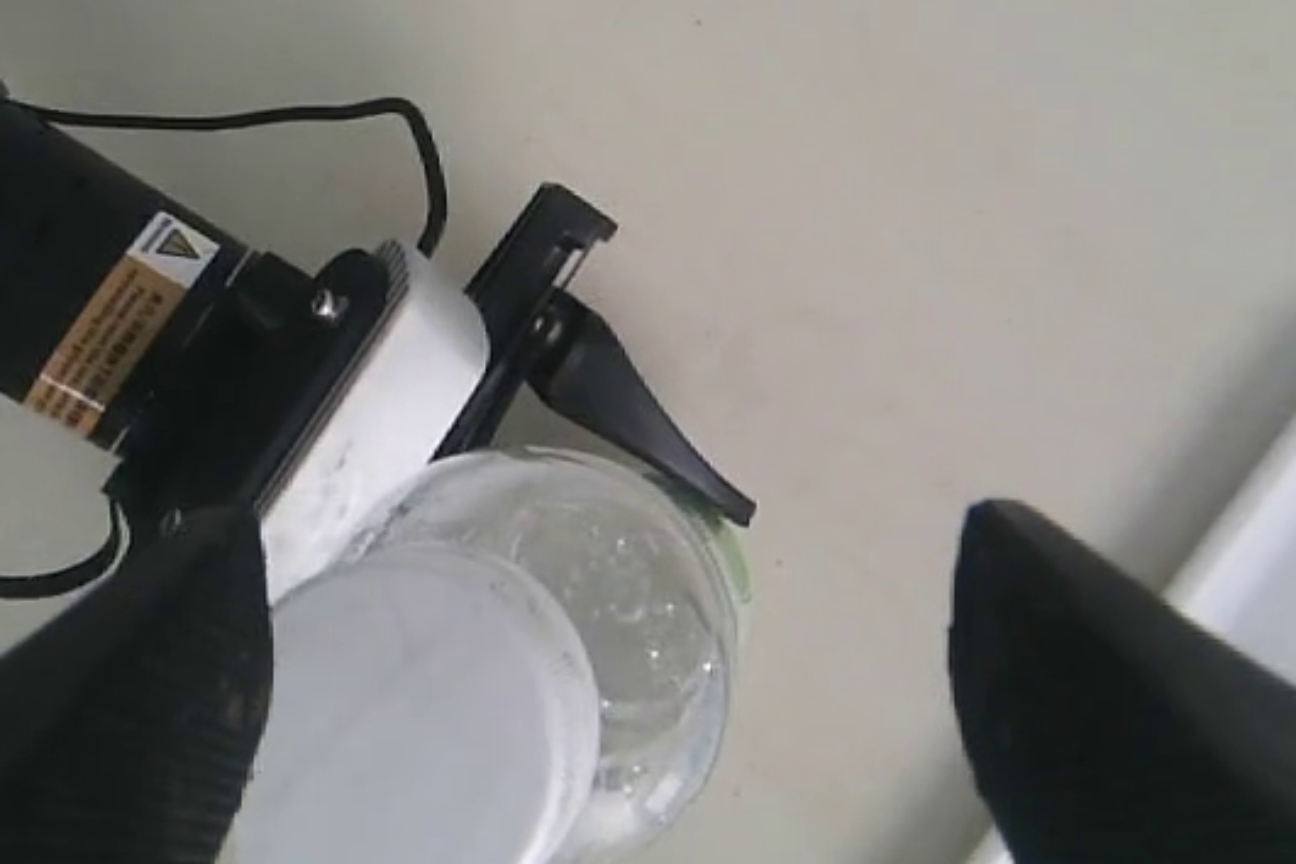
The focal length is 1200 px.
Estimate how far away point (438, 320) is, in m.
0.22
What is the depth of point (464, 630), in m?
0.13
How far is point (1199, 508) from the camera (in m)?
0.33
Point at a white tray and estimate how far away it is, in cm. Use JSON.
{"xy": [1285, 574], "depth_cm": 32.6}
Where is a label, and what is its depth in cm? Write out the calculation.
Pixel: (130, 306)
Edge pixels: (52, 419), (189, 226)
Size in the image = √((189 - 52)² + (419 - 226)²) = 237 px
Real size ≈ 5.2 cm
Distance = focal length · real size / size in the image = 1200 · 5.2 / 237 = 26.3 cm
